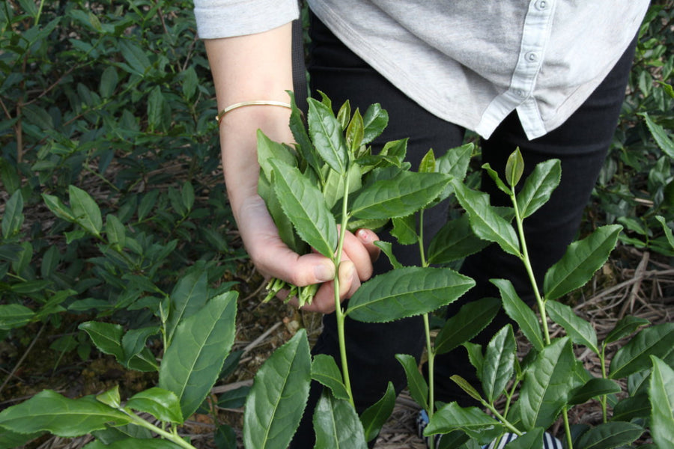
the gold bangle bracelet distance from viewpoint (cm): 74.3
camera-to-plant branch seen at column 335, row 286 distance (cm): 51.1
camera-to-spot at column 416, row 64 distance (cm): 86.0
